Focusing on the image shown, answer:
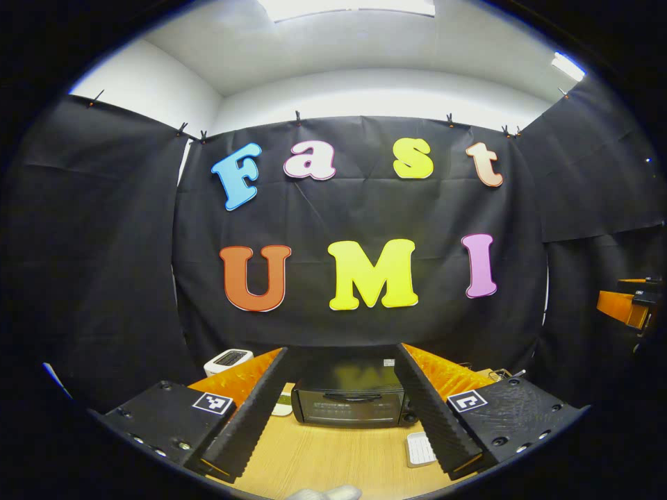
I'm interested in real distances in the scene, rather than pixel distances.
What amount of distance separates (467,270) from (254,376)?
89.7 cm

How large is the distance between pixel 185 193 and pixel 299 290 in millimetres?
746

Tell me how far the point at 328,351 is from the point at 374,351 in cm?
17.6

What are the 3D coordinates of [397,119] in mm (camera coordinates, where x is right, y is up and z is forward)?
(306, 731, 882)

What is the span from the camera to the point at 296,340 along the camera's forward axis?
0.781 m

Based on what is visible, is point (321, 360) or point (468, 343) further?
point (468, 343)

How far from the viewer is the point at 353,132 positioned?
0.891 meters

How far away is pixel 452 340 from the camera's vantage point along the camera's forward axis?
0.739 metres

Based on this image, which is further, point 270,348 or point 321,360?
point 270,348

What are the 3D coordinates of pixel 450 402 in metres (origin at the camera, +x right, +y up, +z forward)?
(0.046, -0.070, 0.059)

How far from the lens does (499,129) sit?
84.6 cm

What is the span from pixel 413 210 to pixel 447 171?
28.6 centimetres

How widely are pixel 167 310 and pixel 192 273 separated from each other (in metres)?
0.215

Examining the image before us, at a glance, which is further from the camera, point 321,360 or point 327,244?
point 327,244

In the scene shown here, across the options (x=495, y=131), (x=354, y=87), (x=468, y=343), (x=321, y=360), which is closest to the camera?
(x=321, y=360)

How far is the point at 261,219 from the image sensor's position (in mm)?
876

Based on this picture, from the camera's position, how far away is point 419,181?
0.838 metres

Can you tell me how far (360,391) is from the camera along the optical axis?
410 millimetres

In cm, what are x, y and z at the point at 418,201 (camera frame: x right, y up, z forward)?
(34.2, 22.4, 83.1)

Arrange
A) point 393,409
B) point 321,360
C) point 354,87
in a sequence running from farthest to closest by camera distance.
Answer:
1. point 354,87
2. point 321,360
3. point 393,409

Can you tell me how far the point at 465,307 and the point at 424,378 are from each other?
848 millimetres

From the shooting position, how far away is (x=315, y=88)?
3.366ft

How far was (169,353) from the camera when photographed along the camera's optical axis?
0.636 metres
